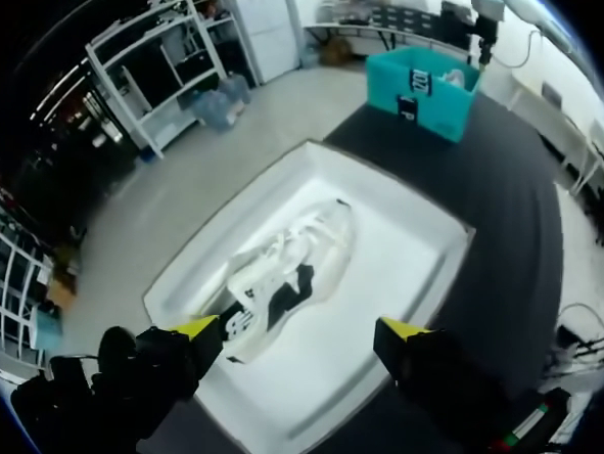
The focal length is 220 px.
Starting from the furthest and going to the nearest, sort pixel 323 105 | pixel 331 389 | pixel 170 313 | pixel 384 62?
pixel 323 105 → pixel 384 62 → pixel 170 313 → pixel 331 389

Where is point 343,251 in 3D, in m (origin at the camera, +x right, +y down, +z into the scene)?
(0.057, 0.032, 0.289)

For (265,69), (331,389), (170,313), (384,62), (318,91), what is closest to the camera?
(331,389)

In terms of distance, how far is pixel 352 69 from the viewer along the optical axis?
2.45 m

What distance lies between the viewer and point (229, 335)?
0.25 meters

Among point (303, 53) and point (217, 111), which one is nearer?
point (217, 111)

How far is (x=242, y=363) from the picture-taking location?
26.7cm

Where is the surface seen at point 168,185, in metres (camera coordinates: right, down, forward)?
(-1.278, -0.415, 1.760)

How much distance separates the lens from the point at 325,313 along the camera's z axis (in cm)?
29.2

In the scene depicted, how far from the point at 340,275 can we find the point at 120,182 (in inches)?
124.50

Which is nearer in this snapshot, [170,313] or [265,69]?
[170,313]

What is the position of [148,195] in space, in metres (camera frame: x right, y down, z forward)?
(-1.537, -0.338, 1.762)

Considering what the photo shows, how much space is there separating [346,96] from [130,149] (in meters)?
2.80

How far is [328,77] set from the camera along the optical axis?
236.5 cm

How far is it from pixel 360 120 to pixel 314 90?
7.071 ft

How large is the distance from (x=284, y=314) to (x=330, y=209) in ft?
0.52

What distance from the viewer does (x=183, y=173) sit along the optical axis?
5.893 feet

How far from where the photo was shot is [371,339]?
26.2 cm

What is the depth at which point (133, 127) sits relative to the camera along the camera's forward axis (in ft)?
5.95

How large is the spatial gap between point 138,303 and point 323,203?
163.2cm

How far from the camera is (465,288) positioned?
0.27 metres

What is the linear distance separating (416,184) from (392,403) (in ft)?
1.27

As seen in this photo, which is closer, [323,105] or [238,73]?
[323,105]
